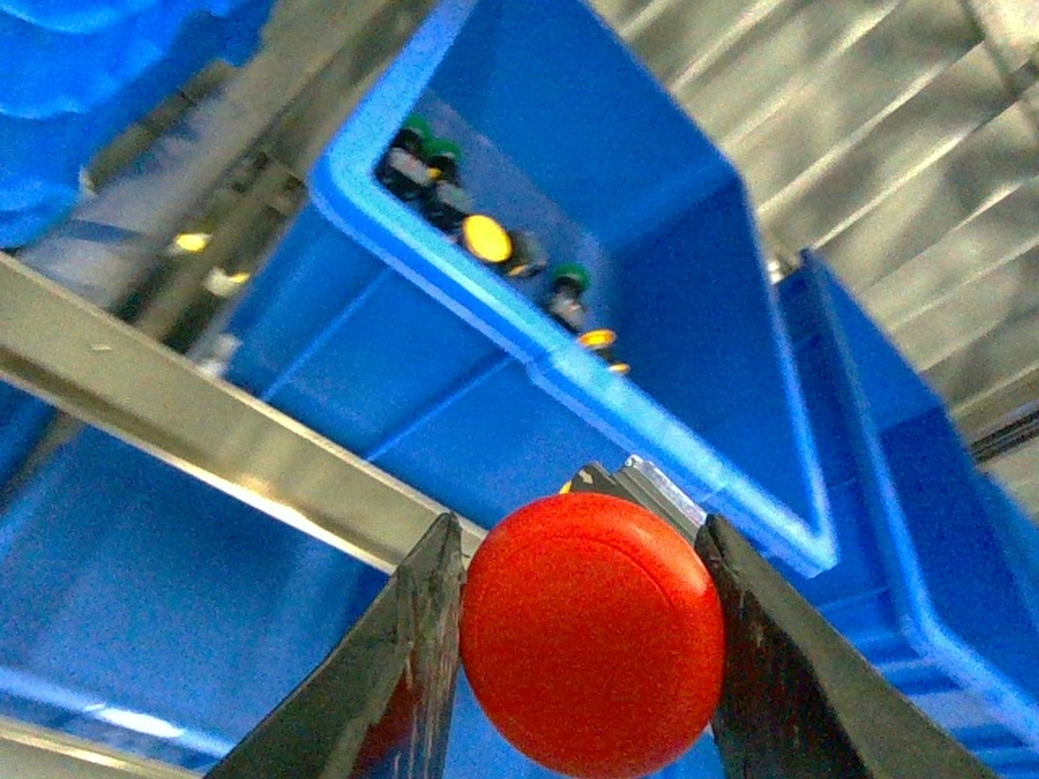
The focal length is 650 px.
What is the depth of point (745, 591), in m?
0.080
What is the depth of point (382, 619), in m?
0.073
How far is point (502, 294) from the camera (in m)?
0.275
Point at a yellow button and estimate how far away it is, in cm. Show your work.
Position in the image: (486, 242)
Edges: (465, 219), (506, 259)
Size in pixels = sqrt((506 - 465)^2 + (259 - 219)^2) = 57 px
True size: about 4.9 cm
Distance = focal length * true size / size in pixels = 650 * 4.9 / 57 = 55.9 cm
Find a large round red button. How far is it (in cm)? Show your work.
Position in the image: (593, 633)
Edges: (460, 640), (723, 605)
Size in pixels = sqrt((723 - 460)^2 + (640 - 605)^2) = 265 px
True size: about 3.4 cm
Distance = focal length * true size / size in pixels = 650 * 3.4 / 265 = 8.3 cm
